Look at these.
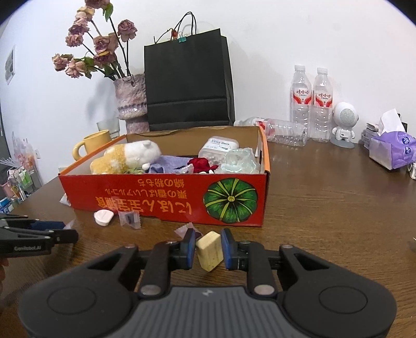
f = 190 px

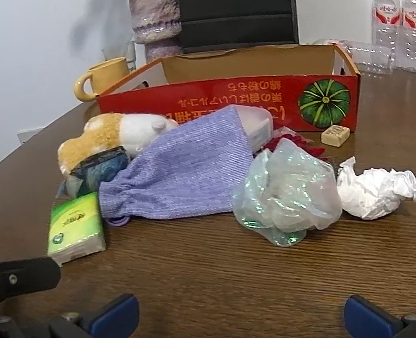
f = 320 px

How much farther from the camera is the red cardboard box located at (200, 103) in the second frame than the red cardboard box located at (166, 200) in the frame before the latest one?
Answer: 5.8 inches.
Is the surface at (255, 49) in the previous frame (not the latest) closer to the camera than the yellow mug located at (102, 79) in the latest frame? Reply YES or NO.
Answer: YES.
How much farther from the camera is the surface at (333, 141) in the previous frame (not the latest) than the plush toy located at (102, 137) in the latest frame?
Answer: 6.1 inches.
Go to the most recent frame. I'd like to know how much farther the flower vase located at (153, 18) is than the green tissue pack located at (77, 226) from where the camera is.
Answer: 18.0 inches.
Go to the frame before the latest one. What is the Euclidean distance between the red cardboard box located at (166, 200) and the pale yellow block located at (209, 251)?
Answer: 4.0 inches.
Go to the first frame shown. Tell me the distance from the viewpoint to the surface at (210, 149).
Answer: 13.4 inches.
